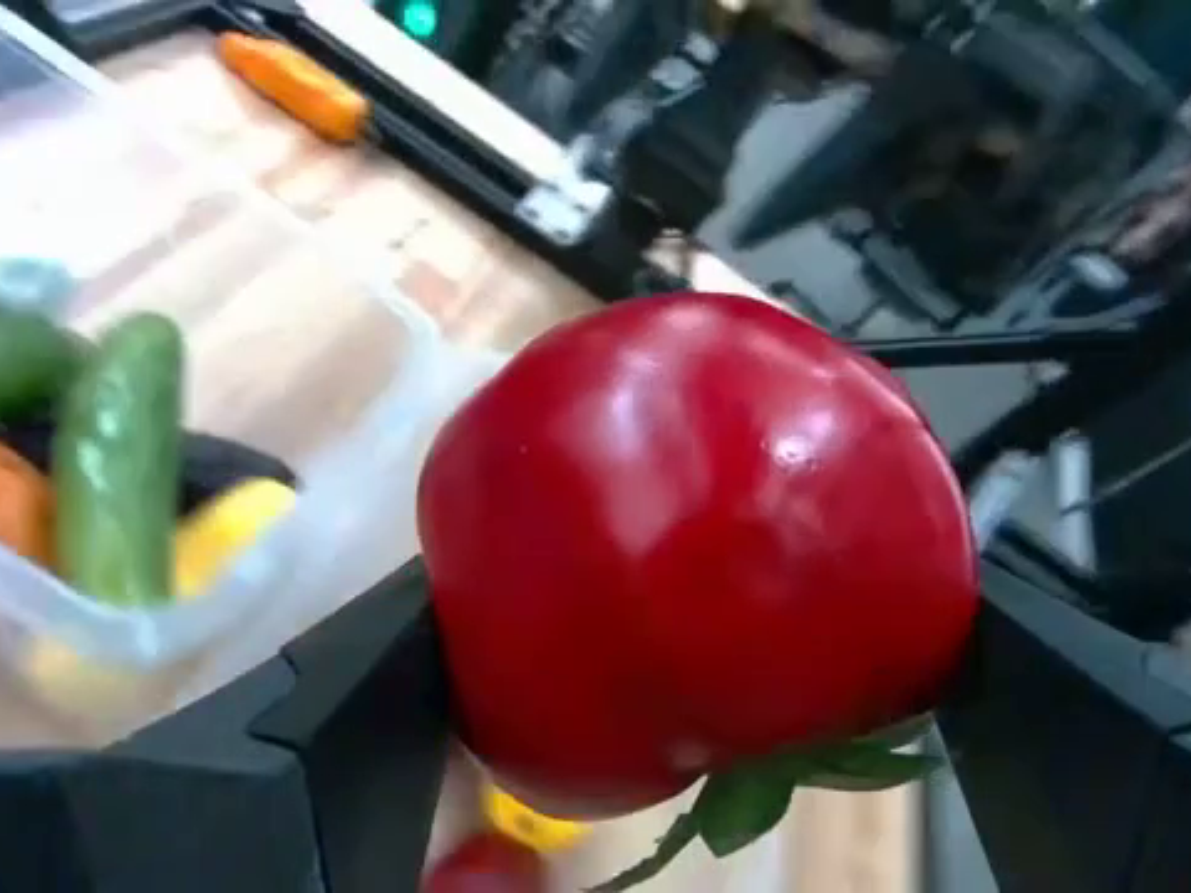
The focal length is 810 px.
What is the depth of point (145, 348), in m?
0.34
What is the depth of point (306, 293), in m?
0.52
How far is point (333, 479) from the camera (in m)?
0.28
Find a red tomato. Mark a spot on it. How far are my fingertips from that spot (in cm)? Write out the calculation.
Where the fingertips would meet: at (692, 594), depth ≈ 11.0 cm
Red tomato: at (698, 524), depth ≈ 7.6 cm
Forward = object depth − fingertip depth = 7.6 − 11.0 = -3.4 cm
Right of the fingertips ≈ -0.3 cm
Down from the fingertips ≈ -1.2 cm
Straight-line distance = √(forward² + right² + down²) = √((-3.4)² + (-0.3)² + (-1.2)²) = 3.6 cm
